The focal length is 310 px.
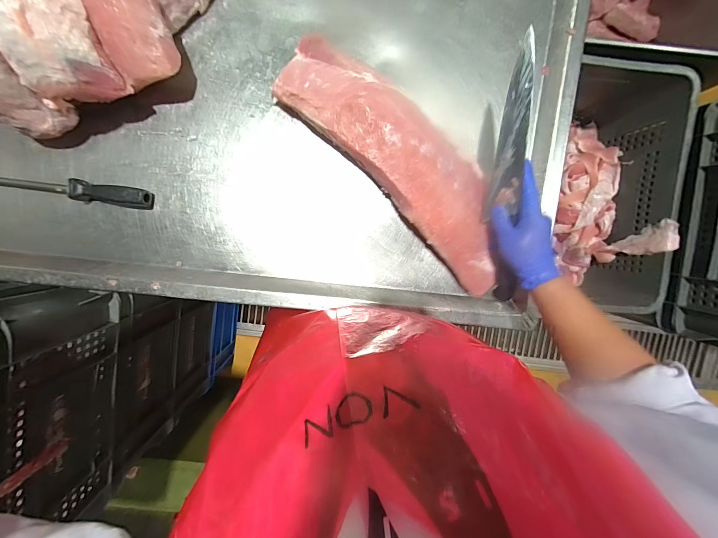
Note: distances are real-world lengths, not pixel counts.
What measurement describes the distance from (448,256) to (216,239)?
1.327 ft

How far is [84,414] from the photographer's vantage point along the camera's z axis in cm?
59.7

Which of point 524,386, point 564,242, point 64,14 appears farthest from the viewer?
point 564,242

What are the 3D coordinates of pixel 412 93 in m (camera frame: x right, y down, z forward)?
(0.093, -0.305, 0.539)

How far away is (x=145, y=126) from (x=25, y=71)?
0.148 m

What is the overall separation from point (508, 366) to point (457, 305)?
0.958 feet

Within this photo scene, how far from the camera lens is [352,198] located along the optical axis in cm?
57.1

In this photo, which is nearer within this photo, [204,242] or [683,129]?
[204,242]

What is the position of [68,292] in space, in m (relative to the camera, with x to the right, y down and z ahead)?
(-0.554, 0.045, 0.592)

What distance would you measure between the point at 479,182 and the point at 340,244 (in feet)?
0.853

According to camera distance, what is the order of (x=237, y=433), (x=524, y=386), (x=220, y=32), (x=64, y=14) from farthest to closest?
(x=220, y=32) → (x=64, y=14) → (x=237, y=433) → (x=524, y=386)

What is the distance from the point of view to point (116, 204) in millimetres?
532

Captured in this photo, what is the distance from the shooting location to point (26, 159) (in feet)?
1.784

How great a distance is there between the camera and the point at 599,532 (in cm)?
15.0

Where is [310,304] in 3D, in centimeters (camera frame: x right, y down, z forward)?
(-8.5, 6.3, 55.0)

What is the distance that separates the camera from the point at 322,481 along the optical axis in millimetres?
200

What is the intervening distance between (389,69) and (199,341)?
0.991m

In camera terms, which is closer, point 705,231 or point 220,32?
point 220,32

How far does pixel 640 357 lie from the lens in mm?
343

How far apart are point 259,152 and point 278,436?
469mm

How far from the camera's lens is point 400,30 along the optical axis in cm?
52.4

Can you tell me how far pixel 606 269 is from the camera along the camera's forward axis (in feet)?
2.656

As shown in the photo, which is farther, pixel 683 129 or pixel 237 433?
pixel 683 129
